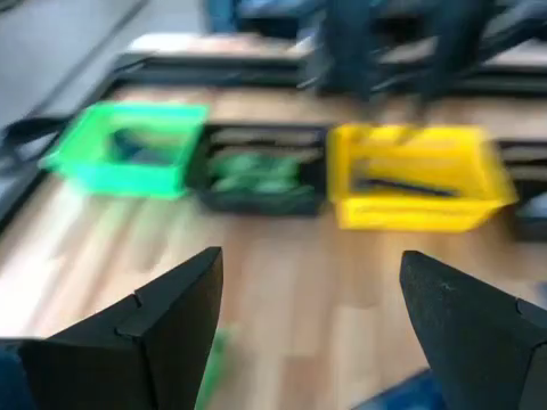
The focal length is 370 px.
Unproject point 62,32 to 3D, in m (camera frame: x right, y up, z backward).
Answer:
(-1.642, 1.341, -2.886)

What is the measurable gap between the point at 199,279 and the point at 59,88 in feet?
8.839

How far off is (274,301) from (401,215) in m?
0.148

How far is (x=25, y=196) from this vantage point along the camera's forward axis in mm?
434

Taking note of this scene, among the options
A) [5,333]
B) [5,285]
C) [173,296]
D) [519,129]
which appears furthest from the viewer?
[519,129]

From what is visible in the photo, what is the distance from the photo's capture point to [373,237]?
37.7 centimetres

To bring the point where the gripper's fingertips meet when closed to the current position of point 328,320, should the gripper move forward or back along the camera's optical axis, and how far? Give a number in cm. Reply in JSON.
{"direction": "forward", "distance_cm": 21.2}

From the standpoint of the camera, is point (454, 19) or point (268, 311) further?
point (268, 311)

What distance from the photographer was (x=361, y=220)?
37.2 centimetres

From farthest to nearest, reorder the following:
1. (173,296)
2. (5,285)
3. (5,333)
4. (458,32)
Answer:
(5,285) → (5,333) → (458,32) → (173,296)

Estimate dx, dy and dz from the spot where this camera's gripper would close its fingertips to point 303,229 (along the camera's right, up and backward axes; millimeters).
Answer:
(20, -6, -280)

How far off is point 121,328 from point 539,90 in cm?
63.1

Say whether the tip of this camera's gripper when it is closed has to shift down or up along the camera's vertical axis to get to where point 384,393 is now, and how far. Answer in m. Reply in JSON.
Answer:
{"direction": "down", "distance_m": 0.118}

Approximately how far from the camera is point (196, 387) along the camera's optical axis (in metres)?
0.085

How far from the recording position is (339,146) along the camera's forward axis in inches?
15.40

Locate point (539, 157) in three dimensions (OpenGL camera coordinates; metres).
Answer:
(0.288, 0.051, -0.392)

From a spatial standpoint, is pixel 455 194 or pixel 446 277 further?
pixel 455 194

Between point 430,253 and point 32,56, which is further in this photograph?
point 32,56

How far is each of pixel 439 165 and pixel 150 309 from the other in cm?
41.9

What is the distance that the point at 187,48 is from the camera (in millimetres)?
657

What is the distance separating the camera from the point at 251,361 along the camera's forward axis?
30.1cm

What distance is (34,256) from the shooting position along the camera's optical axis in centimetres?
38.3

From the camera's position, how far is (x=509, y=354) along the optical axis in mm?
63

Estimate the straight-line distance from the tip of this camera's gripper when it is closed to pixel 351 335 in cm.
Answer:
22.8

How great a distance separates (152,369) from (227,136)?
0.400 metres

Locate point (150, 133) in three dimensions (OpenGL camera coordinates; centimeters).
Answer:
(-15.7, 9.1, -47.6)

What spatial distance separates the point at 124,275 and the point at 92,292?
0.032 metres
